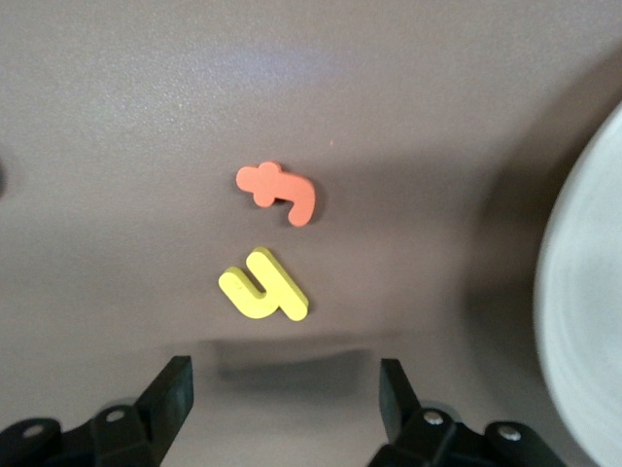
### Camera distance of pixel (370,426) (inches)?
6.7 inches

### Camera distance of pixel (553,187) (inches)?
5.5 inches

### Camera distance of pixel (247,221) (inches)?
5.9 inches

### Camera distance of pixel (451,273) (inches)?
5.9 inches

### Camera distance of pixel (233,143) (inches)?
5.6 inches

